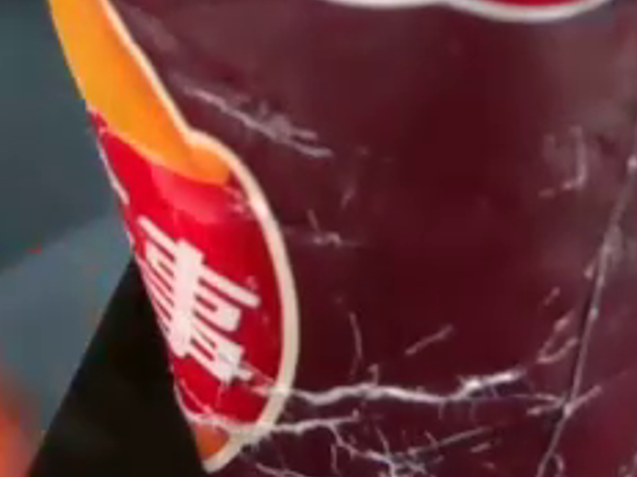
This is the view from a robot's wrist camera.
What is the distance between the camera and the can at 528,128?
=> approximately 0.043 m
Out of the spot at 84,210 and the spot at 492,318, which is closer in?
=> the spot at 492,318
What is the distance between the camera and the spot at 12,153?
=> approximately 0.388 m
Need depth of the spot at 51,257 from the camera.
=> approximately 0.355 m
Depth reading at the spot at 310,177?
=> approximately 0.046 m
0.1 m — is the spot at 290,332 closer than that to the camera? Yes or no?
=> yes
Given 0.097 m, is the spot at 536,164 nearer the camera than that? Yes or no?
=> yes
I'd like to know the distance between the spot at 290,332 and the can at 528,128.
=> approximately 0.019 m
